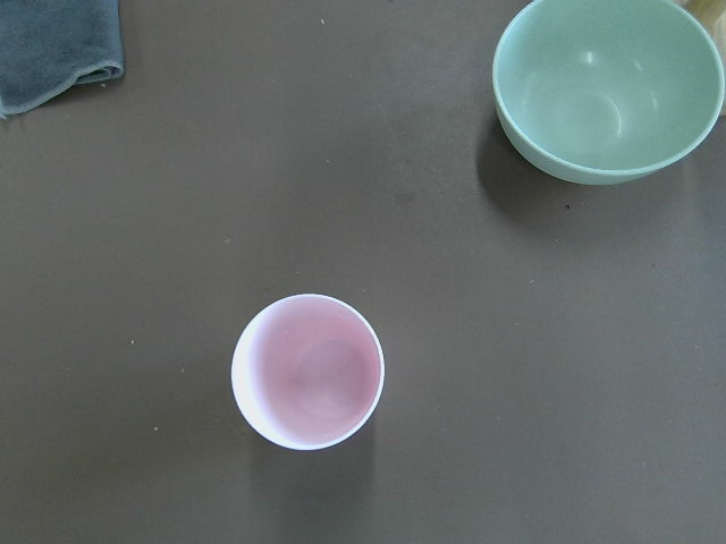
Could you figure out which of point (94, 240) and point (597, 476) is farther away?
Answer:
point (94, 240)
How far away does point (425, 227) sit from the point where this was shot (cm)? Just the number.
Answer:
36.1
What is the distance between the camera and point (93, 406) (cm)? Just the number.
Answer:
35.1
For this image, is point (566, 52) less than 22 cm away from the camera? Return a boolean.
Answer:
False
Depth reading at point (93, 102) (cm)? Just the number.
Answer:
41.3
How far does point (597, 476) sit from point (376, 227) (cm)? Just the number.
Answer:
20.8
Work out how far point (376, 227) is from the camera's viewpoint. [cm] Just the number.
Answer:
36.5
